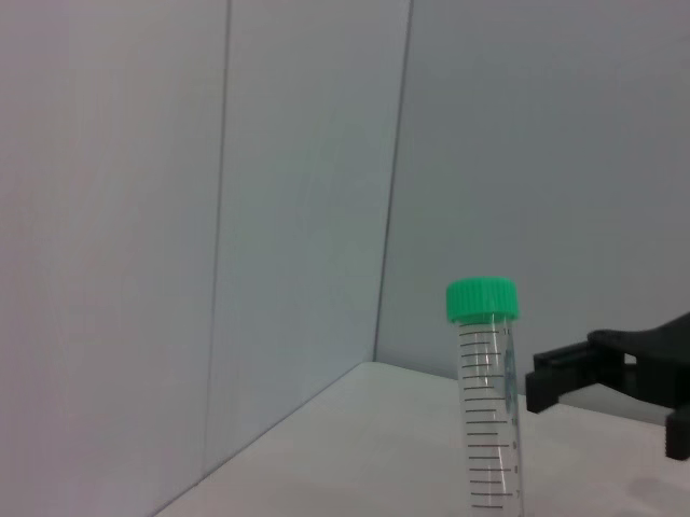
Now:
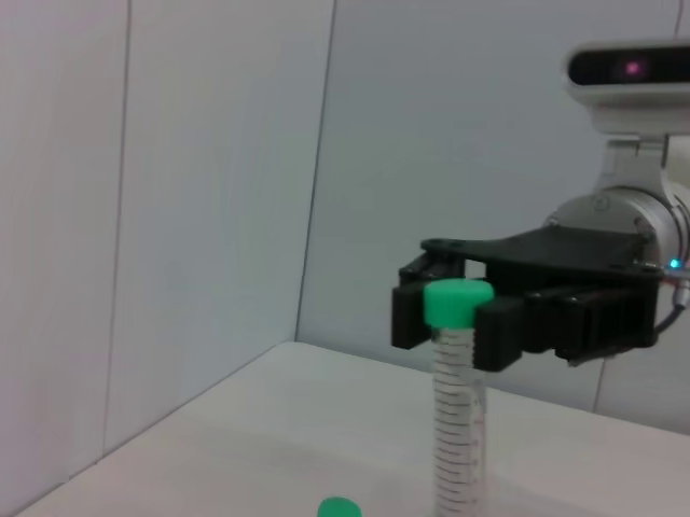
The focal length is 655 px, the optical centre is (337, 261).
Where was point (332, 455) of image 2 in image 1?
[421, 476]
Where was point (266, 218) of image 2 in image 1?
[345, 243]
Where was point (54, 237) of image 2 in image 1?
[162, 274]
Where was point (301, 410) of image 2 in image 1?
[386, 431]
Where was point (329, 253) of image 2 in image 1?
[405, 274]
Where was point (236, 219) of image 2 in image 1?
[318, 246]
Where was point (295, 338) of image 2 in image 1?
[374, 358]
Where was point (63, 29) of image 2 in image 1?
[167, 84]
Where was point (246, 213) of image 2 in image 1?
[327, 240]
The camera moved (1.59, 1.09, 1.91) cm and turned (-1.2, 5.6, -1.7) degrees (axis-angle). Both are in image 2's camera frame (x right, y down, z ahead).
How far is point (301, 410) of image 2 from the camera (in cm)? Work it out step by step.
In image 1: (386, 431)
Lens distortion: small
Without the rotation = (386, 431) rotated by (1.2, -5.6, 1.7) degrees = (317, 416)
Parallax in x = 317 - 301 = 16 px
Pixels from centre = 317 - 337 = -20 px
Depth = (focal length × move right - pixels from centre × move ahead) / parallax = (655 × 1.59 - (-20) × 1.91) / 16 = (1041.45 - (-38.2)) / 16 = 1079.65 / 16 = 67.5 cm
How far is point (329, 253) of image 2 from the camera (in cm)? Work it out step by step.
In image 1: (405, 274)
Lens distortion: small
Without the rotation = (405, 274) rotated by (1.2, -5.6, 1.7) degrees = (341, 261)
Parallax in x = 341 - 329 = 12 px
Pixels from centre = 341 - 337 = 4 px
Depth = (focal length × move right - pixels from centre × move ahead) / parallax = (655 × 1.59 - 4 × 1.91) / 12 = (1041.45 - 7.64) / 12 = 1033.81 / 12 = 86.2 cm
